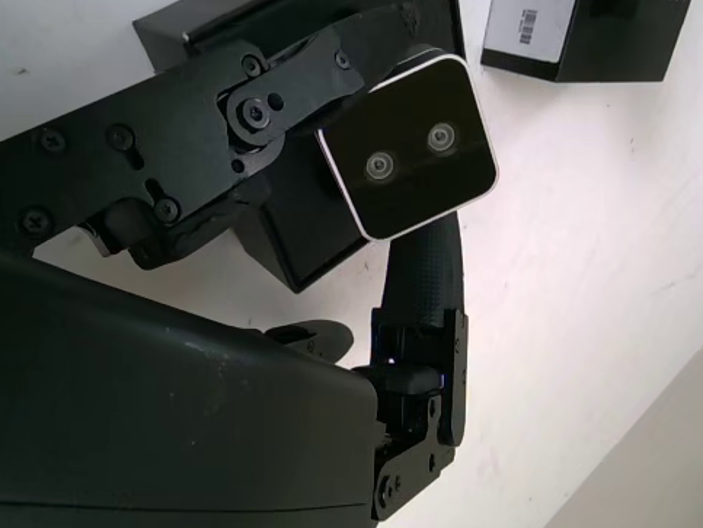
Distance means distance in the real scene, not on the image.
### need distance the spot at (140, 76) to the spot at (674, 233)
Roughly 420 millimetres.

### How far is the spot at (674, 233) from where the picture was taken?
Roughly 442 millimetres.

### Is the spot at (182, 194) less than 140 millimetres out from the lens? Return a boolean.
True

